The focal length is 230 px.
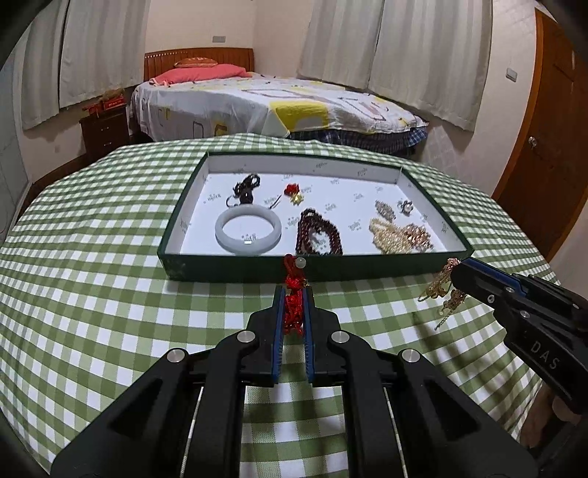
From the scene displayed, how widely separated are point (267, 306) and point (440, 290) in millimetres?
139

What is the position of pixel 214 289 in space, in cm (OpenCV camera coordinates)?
(-6.7, 4.4, 17.8)

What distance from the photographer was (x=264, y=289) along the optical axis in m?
0.19

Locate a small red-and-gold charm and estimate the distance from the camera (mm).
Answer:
(294, 192), 292 mm

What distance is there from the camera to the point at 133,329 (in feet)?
0.44

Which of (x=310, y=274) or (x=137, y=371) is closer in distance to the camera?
(x=137, y=371)

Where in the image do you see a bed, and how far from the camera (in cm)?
[272,106], 49.9 cm

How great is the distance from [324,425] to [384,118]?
1.25m

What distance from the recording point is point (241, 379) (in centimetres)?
6.2

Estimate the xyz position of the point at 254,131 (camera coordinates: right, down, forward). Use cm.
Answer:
(-10.4, -27.8, 54.5)

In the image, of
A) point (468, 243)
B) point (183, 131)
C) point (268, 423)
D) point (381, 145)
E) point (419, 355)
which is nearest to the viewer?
point (419, 355)

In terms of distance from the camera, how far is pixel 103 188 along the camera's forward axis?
27.3cm

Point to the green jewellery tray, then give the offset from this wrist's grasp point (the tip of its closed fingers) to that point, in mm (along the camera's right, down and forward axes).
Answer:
(235, 270), offset (-46, -9, 43)

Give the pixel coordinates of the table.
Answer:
(92,279)

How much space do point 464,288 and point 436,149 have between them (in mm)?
1747

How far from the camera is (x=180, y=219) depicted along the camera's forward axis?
20.5 centimetres

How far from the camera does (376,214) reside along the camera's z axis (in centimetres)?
29.2

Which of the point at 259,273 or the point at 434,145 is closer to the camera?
the point at 259,273

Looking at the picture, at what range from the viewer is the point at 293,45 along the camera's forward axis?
1.76 m

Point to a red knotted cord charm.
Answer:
(293, 309)

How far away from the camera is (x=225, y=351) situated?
0.07m

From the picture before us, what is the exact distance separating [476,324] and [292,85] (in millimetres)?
1454
